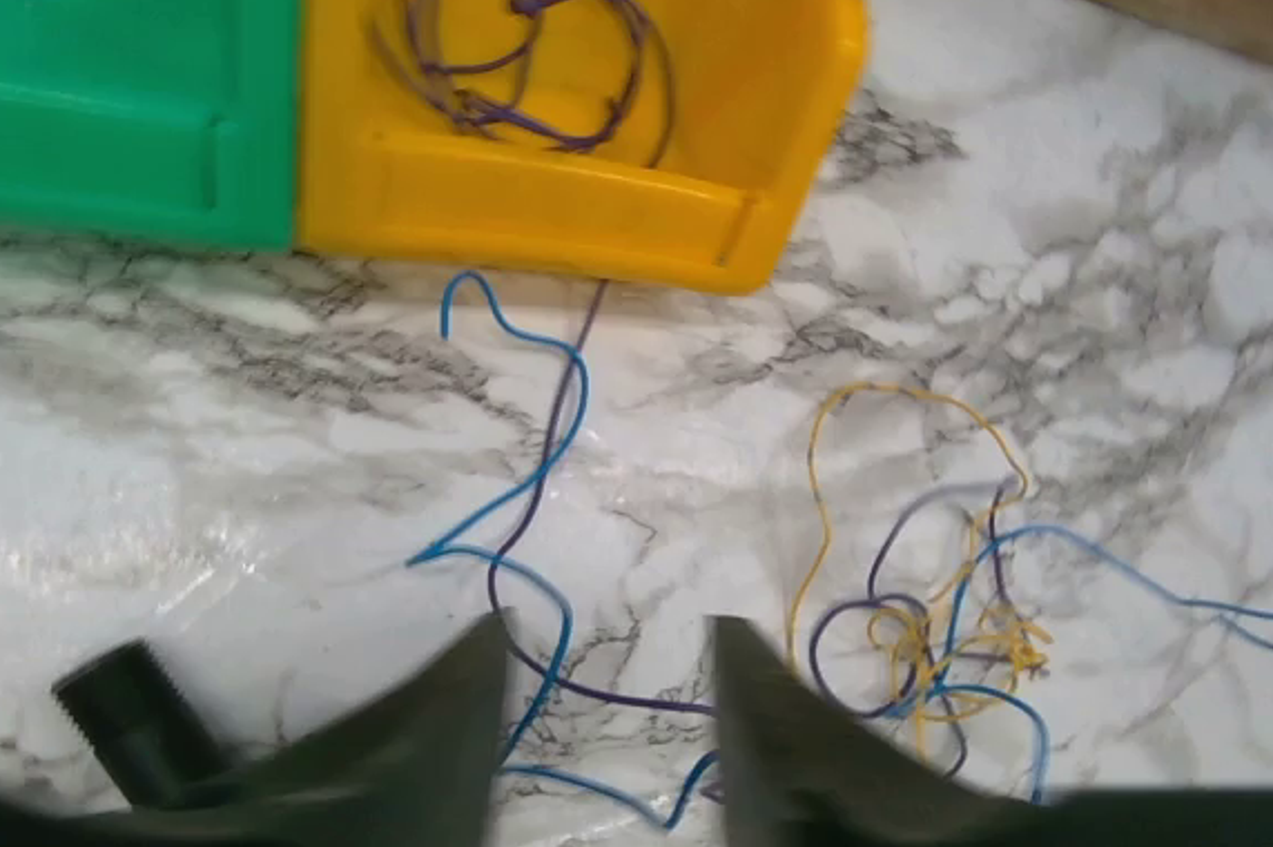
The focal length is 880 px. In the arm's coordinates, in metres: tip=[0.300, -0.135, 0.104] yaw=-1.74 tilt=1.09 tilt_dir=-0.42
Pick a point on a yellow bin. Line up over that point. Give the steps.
Yellow bin: pixel (765, 56)
Spot straight below the gripper: (485, 649)
Offset right in the picture ≈ 0.052 m
Offset up in the picture ≈ 0.149 m
Picture right, in the arm's axes = (cos(yaw), sin(yaw)) = (cos(-1.74), sin(-1.74)) = (-0.168, -0.986)
Picture up, in the arm's axes = (-sin(yaw), cos(yaw)) = (0.986, -0.168)
Move = offset right · picture right + offset up · picture up = 0.052 · (-0.168, -0.986) + 0.149 · (0.986, -0.168) = (0.138, -0.076) m
Target = tip + move = (0.300, -0.135) + (0.138, -0.076) = (0.438, -0.211) m
Distance to move = √(0.138² + (-0.076)²) = 0.158 m
Lined up before moving (within 0.02 m)? 0.158 ≥ 0.02, so no
